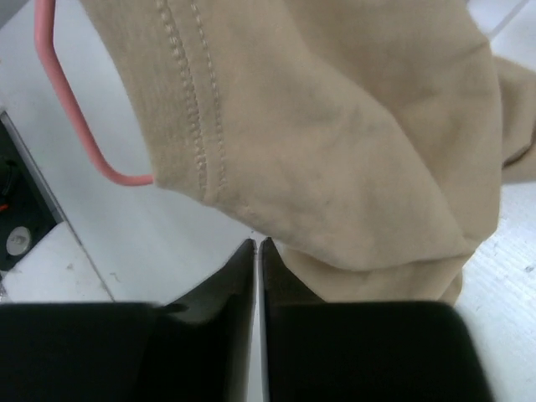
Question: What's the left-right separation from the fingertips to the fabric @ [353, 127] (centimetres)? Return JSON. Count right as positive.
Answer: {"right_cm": 3.6}

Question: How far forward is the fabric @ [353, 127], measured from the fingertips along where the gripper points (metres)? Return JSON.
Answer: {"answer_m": 0.019}

